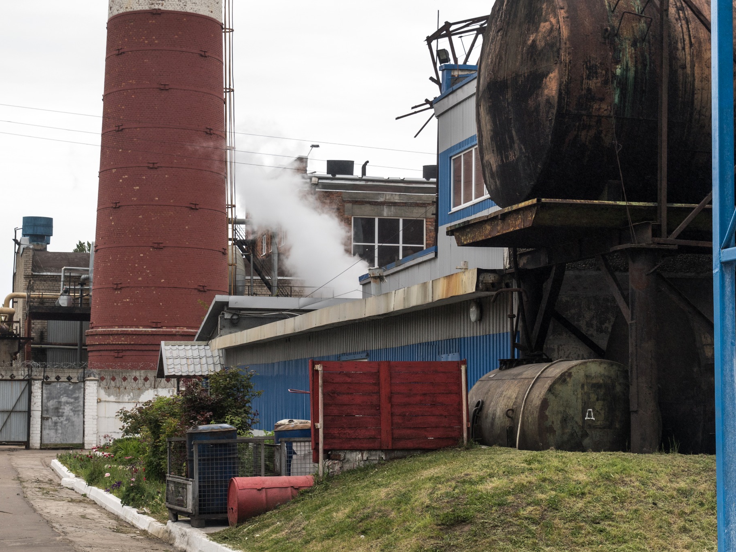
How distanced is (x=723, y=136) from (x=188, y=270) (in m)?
31.8

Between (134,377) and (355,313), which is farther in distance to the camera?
(134,377)

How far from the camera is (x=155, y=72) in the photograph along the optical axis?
117ft

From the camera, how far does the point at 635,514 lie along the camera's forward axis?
27.0 ft

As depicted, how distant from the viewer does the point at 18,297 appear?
53.5 m

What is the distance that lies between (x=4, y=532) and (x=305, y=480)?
423 centimetres

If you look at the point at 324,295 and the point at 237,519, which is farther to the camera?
the point at 324,295

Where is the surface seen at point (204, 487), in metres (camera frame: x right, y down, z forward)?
(-2.20, 2.83, 12.77)

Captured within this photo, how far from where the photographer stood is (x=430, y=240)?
127 feet

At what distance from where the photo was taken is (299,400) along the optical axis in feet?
75.8

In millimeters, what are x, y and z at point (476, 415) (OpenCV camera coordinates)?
(1436, 1854, 12696)

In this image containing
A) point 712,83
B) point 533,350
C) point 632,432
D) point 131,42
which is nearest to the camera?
point 712,83

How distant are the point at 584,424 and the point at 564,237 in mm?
2455

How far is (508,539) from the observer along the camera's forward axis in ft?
26.7

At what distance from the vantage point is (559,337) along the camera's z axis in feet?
45.2

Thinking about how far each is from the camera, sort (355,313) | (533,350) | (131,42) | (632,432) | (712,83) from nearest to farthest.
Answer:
(712,83)
(632,432)
(533,350)
(355,313)
(131,42)

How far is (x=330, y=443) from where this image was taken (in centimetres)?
1257

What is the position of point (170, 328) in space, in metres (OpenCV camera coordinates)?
(-7.52, 2.00, 36.20)

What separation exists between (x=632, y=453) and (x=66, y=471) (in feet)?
54.6

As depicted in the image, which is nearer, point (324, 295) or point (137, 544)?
point (137, 544)

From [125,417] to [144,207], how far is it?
47.4ft

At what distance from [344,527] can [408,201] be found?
29747 mm

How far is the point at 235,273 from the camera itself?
133 feet
